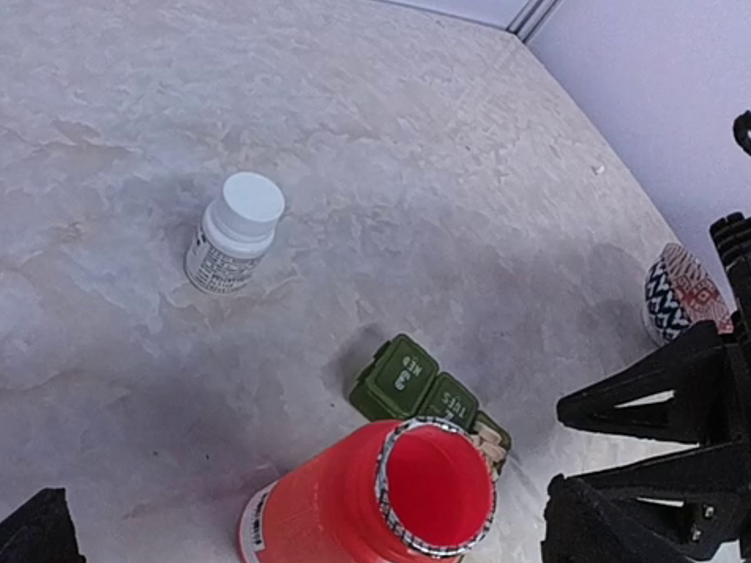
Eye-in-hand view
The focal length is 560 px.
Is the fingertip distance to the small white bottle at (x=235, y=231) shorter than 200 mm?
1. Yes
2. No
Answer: 1. Yes
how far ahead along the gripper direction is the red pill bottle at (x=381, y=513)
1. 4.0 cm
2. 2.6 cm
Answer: 2. 2.6 cm
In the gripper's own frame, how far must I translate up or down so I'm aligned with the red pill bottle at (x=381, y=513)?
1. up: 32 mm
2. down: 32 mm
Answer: 2. down: 32 mm
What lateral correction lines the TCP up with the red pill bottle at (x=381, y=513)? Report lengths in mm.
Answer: Right: 19 mm.
